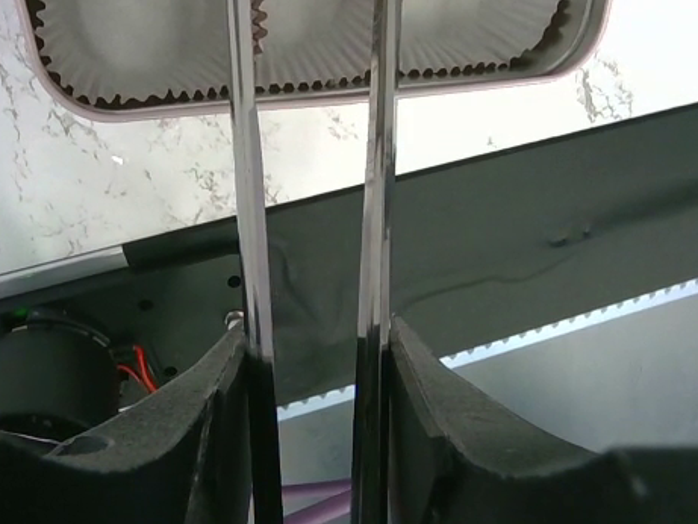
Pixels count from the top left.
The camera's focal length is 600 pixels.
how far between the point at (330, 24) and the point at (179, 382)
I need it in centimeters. 15.8 cm
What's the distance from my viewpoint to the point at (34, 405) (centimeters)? 20.2 cm
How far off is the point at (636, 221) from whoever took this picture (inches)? 13.0 in
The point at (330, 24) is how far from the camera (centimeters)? 21.4 cm
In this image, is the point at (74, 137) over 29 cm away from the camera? nope
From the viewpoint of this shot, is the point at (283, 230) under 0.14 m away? nope
